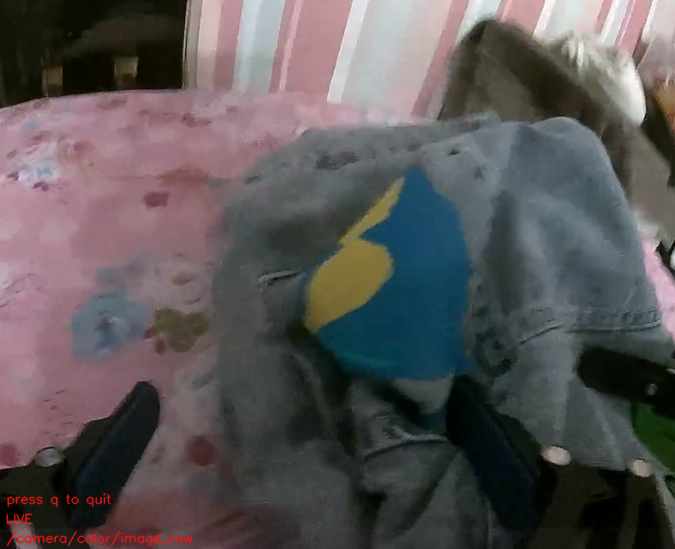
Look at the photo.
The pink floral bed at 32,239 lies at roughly 15.0 cm from the camera.
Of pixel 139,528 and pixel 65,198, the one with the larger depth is pixel 65,198.
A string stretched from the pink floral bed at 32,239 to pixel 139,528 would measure 17.1 cm.
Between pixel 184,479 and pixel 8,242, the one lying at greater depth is pixel 8,242.
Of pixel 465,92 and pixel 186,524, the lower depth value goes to pixel 186,524.
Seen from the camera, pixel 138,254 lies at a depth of 16.7 cm.
